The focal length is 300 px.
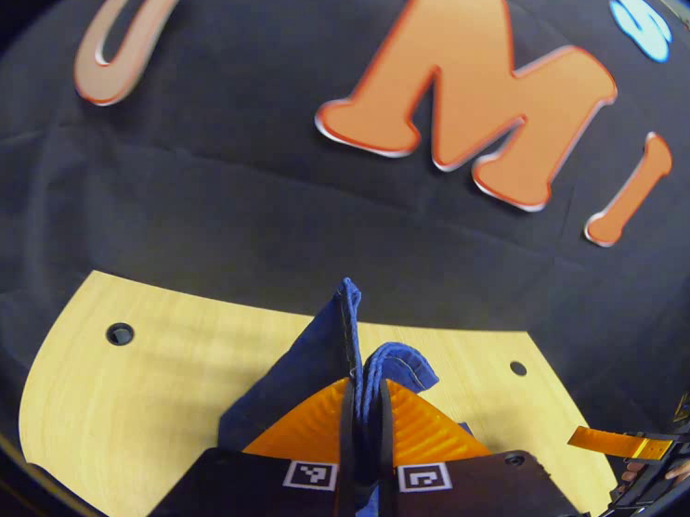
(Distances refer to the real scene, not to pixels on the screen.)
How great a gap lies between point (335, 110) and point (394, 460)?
1.061ft

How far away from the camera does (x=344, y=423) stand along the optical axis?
3.71 inches

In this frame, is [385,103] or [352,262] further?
[352,262]

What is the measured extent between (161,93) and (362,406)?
14.75 inches

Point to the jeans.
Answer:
(346, 333)

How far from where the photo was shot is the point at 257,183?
335 mm

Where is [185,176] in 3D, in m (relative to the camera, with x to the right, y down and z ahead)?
(-0.200, -0.113, 0.319)

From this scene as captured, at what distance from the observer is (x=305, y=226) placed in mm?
390

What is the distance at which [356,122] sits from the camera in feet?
0.943

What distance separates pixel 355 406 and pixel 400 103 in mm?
307

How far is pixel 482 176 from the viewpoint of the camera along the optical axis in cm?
34.1

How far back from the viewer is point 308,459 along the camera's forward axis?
7.1cm

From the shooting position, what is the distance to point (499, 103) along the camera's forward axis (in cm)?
26.6

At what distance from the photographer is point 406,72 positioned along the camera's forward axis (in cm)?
24.5

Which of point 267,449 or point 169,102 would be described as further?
point 169,102

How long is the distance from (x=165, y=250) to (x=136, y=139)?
0.652 feet

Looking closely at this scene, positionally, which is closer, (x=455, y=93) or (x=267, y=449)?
(x=267, y=449)

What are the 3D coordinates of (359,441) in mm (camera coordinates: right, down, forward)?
(4, 75, 89)

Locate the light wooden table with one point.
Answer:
[148,398]
